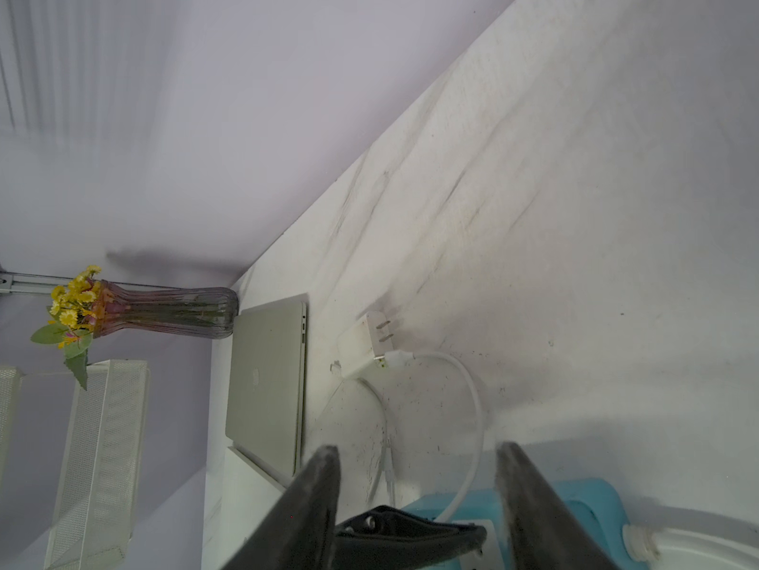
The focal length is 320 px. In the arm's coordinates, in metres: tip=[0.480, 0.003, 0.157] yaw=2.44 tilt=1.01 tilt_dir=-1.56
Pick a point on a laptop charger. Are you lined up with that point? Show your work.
Laptop charger: at (362, 347)
Where the gripper would land, going straight down: (586, 413)
Offset right in the picture: about -0.191 m
Offset up in the picture: about 0.038 m
Picture right, in the arm's axes = (cos(yaw), sin(yaw)) = (cos(2.44), sin(2.44)) = (-0.764, 0.645)
Picture up, in the arm's axes = (-sin(yaw), cos(yaw)) = (-0.645, -0.764)
Move = offset right * picture right + offset up * picture up = -0.191 * (-0.764, 0.645) + 0.038 * (-0.645, -0.764) = (0.121, -0.152) m
Target = tip + move = (0.480, 0.003) + (0.121, -0.152) = (0.601, -0.149) m
Distance to move = sqrt(0.121^2 + (-0.152)^2) = 0.194 m
Lined up (within 0.02 m)? 0.194 >= 0.02, so no
